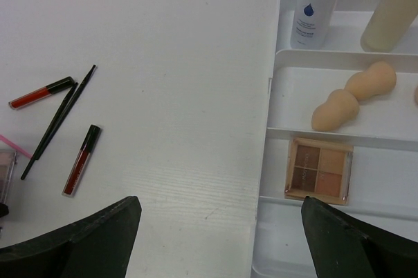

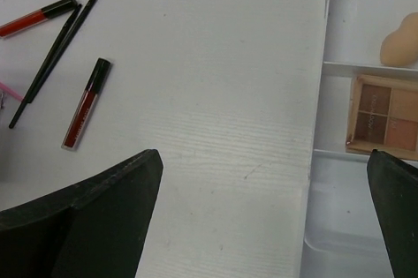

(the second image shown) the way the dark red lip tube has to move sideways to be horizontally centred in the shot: right.
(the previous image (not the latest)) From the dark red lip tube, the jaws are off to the right as seen in the photo.
